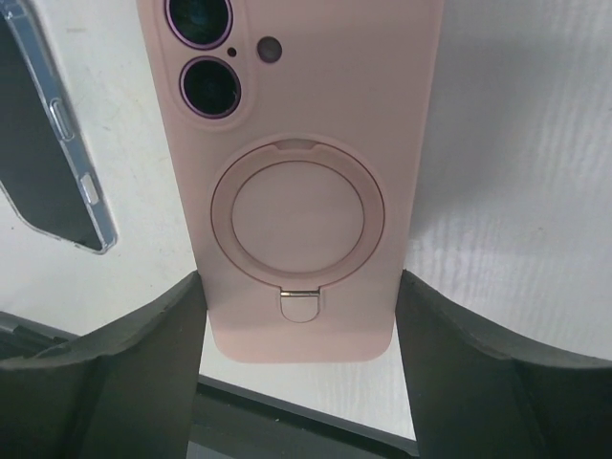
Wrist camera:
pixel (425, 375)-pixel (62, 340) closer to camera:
pixel (425, 375)
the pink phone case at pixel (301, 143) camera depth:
10.6 centimeters
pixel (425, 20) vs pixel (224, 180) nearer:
pixel (425, 20)
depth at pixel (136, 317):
9.6 centimeters
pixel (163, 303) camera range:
10.6 centimeters
